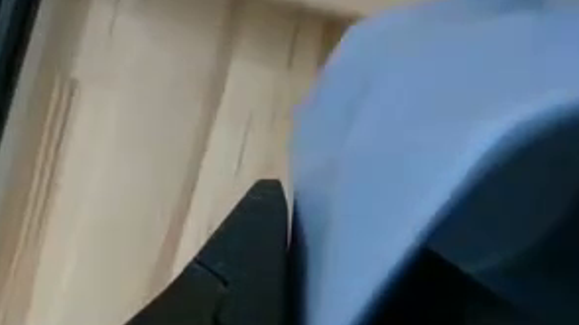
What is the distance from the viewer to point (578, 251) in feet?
0.417

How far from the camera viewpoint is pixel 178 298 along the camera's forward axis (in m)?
0.068

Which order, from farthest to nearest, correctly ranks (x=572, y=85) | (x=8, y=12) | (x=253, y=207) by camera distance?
(x=8, y=12) > (x=253, y=207) > (x=572, y=85)

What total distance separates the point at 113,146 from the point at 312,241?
21.5 centimetres

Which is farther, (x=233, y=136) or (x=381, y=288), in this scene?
(x=233, y=136)

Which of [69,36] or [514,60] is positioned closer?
[514,60]

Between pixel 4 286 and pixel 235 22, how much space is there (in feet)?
0.528

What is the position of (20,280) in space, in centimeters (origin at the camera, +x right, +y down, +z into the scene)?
(-12.4, 5.4, 29.1)

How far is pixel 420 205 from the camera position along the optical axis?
0.221 ft

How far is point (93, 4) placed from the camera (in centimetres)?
28.5

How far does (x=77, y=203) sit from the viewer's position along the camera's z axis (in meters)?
0.287

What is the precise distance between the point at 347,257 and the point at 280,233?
0.013 meters

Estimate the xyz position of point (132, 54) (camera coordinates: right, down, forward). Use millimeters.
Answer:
(-71, -49, 283)

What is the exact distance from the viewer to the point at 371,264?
70mm

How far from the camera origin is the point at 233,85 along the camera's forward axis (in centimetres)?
27.8

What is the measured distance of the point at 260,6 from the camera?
10.87 inches

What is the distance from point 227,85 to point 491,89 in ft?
0.701
